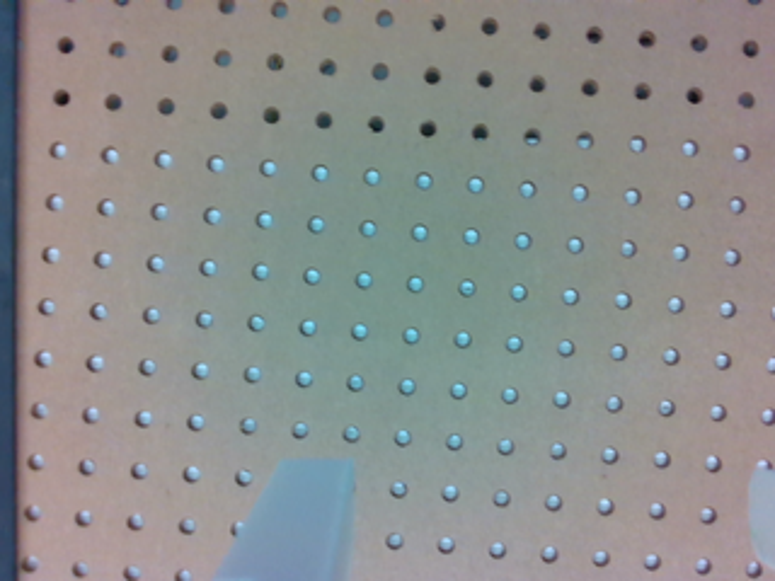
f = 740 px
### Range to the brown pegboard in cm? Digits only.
36.4

